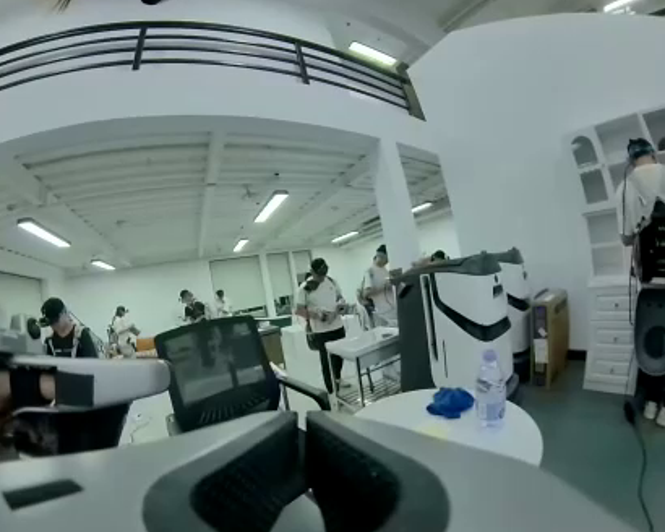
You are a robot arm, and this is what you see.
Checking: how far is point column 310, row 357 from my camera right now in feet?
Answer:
12.7 ft
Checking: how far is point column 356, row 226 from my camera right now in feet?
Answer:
17.3 ft
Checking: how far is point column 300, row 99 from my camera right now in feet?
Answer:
6.1 ft
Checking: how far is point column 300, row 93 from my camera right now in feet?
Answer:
6.1 ft
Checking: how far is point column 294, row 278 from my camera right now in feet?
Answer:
17.4 ft
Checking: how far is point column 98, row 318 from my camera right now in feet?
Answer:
11.8 ft
